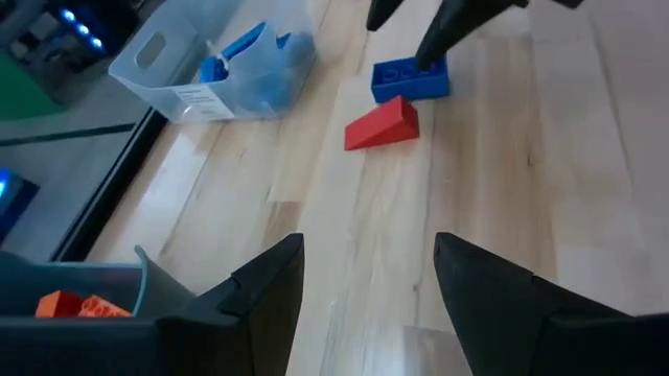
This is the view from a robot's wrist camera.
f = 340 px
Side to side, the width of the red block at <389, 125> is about 3.1 centimeters.
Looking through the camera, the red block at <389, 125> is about 26.8 centimeters away.
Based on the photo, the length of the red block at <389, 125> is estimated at 6.3 centimeters.
